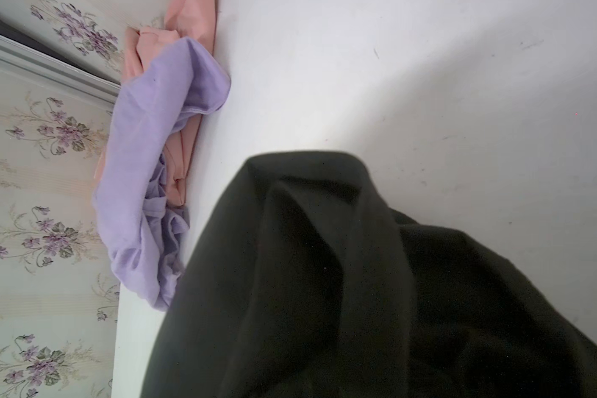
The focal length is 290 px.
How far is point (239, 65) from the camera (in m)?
0.34
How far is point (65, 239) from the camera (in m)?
0.59
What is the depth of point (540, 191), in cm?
13.4
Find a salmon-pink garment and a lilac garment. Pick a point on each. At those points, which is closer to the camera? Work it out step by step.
Salmon-pink garment: pixel (191, 9), depth ~ 38.9 cm
Lilac garment: pixel (182, 87), depth ~ 32.8 cm
Depths: 32.8 < 38.9
Closer to the camera: lilac garment
